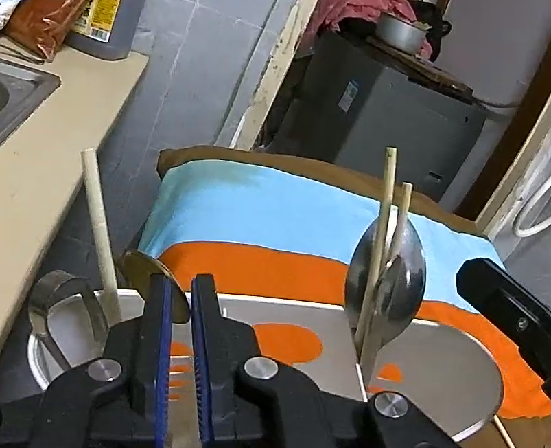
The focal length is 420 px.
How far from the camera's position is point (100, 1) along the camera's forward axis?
0.525 metres

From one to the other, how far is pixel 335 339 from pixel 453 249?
44.2cm

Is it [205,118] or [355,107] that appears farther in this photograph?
[355,107]

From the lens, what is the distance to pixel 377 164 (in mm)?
1306

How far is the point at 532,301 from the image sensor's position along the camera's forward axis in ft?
0.497

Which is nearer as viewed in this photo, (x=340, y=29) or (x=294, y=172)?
(x=294, y=172)

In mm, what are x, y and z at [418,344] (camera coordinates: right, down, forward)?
(69, 56, 186)

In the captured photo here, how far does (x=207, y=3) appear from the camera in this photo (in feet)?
2.116

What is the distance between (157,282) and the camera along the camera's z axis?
0.114 metres

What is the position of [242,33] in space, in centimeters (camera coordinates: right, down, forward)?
(-4.8, -33.2, 68.8)

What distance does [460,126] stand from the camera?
1298 millimetres

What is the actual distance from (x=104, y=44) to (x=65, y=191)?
1.178 ft

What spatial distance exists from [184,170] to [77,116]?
0.137 meters

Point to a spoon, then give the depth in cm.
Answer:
(394, 289), 16.8 cm

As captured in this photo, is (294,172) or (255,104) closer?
(294,172)

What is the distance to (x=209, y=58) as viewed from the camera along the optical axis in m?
0.705

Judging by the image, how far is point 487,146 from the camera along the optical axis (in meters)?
1.309

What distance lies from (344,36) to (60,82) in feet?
4.183
